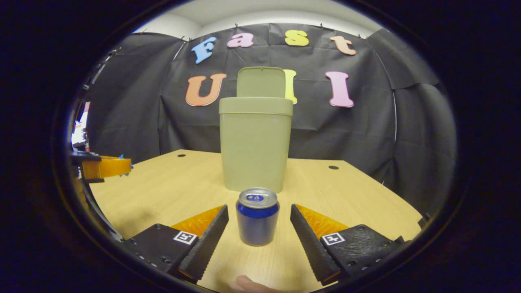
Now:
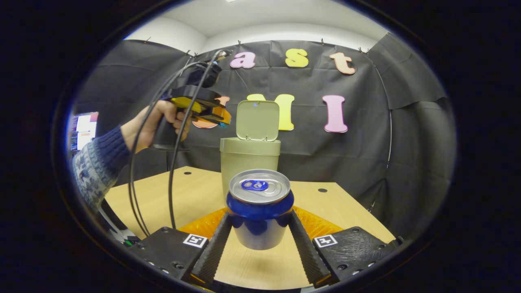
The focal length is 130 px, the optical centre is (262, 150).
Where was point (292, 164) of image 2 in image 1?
[297, 138]
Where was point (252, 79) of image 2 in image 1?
[251, 57]
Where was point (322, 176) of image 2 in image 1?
[329, 154]
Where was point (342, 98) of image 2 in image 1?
[345, 75]
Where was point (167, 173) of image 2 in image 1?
[160, 157]
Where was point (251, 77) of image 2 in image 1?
[250, 54]
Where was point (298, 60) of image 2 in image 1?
[298, 39]
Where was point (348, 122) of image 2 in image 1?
[353, 98]
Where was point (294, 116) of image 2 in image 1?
[297, 90]
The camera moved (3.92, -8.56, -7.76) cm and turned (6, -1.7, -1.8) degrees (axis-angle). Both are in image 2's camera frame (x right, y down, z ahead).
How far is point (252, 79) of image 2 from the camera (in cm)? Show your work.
In image 1: (251, 57)
Lens distortion: too large to triangulate
Estimated depth ~ 88.3 cm
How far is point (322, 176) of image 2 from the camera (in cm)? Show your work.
In image 1: (329, 154)
Lens distortion: too large to triangulate
Estimated depth ~ 82.1 cm
